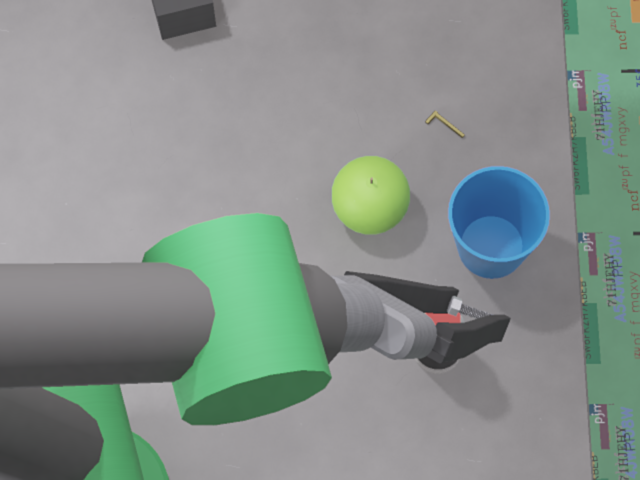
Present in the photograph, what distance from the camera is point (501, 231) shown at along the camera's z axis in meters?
1.812

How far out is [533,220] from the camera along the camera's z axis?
176.7 centimetres

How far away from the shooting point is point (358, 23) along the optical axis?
188.3 cm

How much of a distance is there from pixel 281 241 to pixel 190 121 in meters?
0.616

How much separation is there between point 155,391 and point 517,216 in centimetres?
35.5

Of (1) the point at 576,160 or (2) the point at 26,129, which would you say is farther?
(1) the point at 576,160

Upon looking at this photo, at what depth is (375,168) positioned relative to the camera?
5.807 ft

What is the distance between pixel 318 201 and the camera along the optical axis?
5.994ft

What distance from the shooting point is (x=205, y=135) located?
1848mm

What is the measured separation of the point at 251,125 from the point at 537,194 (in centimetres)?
28.1

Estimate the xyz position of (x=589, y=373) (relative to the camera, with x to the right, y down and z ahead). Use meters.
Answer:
(0.332, 0.165, 2.500)

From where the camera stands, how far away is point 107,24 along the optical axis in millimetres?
1885

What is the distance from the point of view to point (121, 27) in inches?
74.16

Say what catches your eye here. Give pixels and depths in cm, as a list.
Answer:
- bolt [464, 309]: 149.8 cm

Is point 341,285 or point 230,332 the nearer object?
point 230,332

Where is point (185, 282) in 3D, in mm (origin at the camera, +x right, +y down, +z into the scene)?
(-81, 26, 1219)

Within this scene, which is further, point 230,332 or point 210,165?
point 210,165

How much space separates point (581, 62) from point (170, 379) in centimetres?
150.4
